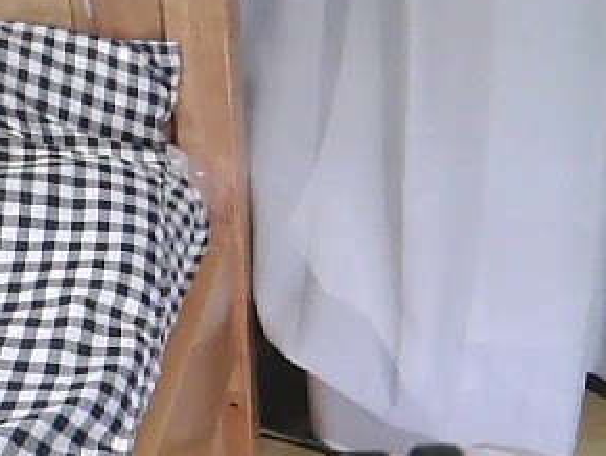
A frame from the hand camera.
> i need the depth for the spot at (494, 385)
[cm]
126 centimetres
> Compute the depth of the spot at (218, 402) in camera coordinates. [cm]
115 centimetres
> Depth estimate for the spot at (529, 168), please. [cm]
113 centimetres
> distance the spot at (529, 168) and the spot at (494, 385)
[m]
0.29 metres
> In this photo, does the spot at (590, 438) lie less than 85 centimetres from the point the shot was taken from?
no
